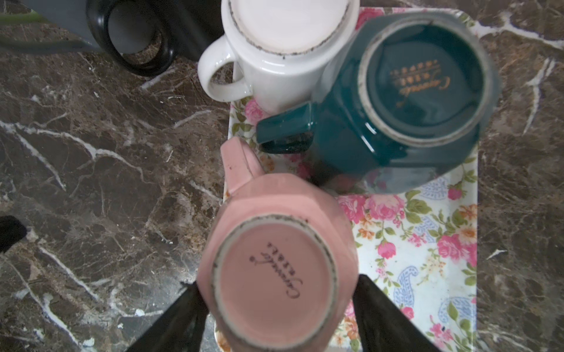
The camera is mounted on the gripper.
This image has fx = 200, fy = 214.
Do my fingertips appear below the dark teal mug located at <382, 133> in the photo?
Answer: Yes.
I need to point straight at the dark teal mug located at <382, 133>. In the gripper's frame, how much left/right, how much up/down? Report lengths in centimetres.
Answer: Go 3.8 centimetres to the right and 6.8 centimetres up.
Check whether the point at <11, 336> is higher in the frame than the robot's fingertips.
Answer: No.
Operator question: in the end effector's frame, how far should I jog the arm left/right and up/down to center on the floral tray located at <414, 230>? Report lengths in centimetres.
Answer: In the gripper's frame, pointing the fingers straight at the floral tray located at <414, 230> calls for a shift of 12.0 centimetres to the right and 3.4 centimetres down.
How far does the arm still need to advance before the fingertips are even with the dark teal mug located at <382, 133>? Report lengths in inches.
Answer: Close to 0.3 inches.
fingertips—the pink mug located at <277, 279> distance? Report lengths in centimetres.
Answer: Looks like 2.6 centimetres.
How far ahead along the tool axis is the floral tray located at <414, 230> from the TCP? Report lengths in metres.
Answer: Estimated 0.074 metres.
